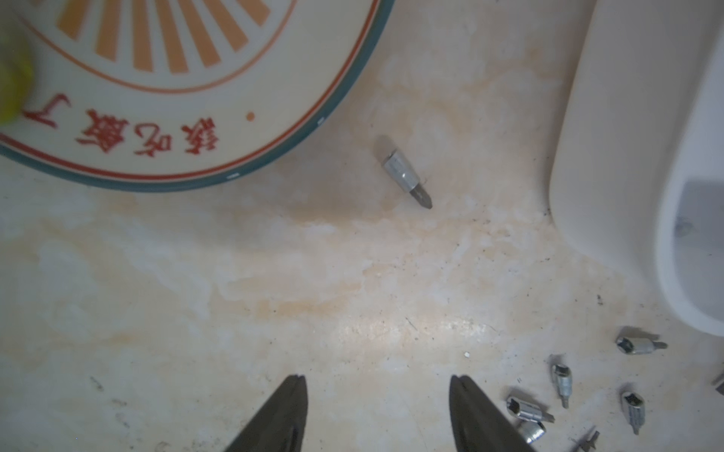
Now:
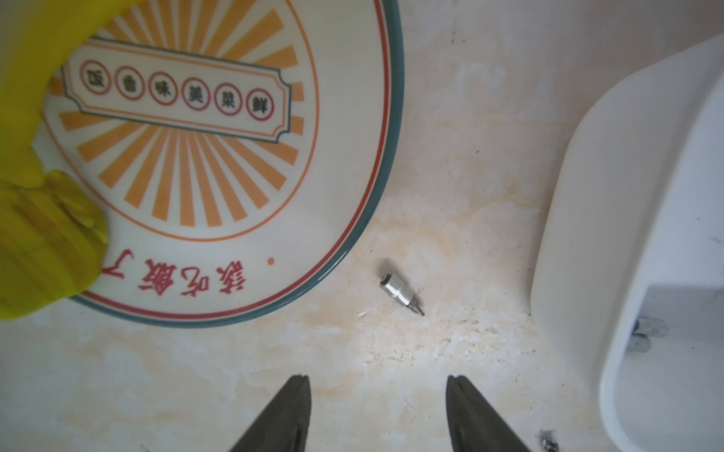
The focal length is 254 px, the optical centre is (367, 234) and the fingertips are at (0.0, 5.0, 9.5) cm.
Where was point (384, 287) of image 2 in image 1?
[386, 165]
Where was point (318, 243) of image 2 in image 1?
[306, 90]
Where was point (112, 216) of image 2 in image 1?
[39, 47]
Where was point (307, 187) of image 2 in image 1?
[296, 21]
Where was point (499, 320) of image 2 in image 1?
[513, 220]
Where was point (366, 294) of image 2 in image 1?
[365, 182]
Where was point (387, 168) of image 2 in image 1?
out of view
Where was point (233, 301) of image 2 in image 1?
[201, 162]
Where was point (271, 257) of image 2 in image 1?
[251, 112]
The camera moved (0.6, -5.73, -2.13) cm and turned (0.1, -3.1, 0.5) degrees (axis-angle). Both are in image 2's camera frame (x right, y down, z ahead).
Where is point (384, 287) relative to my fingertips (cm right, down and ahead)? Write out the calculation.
Same point in image 1: (386, 165)
Lens distortion: small
Corrected for the turn = (386, 165) rotated by (-0.1, 3.1, -0.5) degrees = (399, 165)
Shift in y = 165 - 287 = -122 px
Pixels from centre = 165 - 234 = -69 px
Depth = (focal length * move down - pixels from centre * move ahead) / shift = (254 * (-5.73) - (-69) * (-2.13)) / (-122) = (-1455.42 - 146.97) / (-122) = -1602.39 / (-122) = 13.1 cm
Right of the camera: about 0.9 cm
Down from the camera: about 2.6 cm
From the fingertips = (right, down, depth) - fingertips = (0.9, 2.6, 13.1) - (0.0, 5.0, 9.5) = (0.9, -2.4, 3.6) cm
Between the fingers? no
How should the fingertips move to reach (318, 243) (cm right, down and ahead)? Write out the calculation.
Same point in image 1: (306, 90)
Lens distortion: small
Corrected for the turn = (306, 90) rotated by (-0.1, 3.1, -0.5) degrees = (319, 93)
Shift in y = 93 - 243 = -150 px
Pixels from centre = 93 - 234 = -141 px
Depth = (focal length * move down - pixels from centre * move ahead) / shift = (254 * (-5.73) - (-141) * (-2.13)) / (-150) = (-1455.42 - 300.33) / (-150) = -1755.75 / (-150) = 11.7 cm
Right of the camera = (x - centre x) * depth / focal length = (318 - 367) * 11.7 / 254 = -2.3 cm
Down from the camera = (y - centre y) * depth / focal length = (243 - 234) * 11.7 / 254 = 0.4 cm
From the fingertips = (right, down, depth) - fingertips = (-2.3, 0.4, 11.7) - (0.0, 5.0, 9.5) = (-2.3, -4.6, 2.2) cm
Between the fingers? no
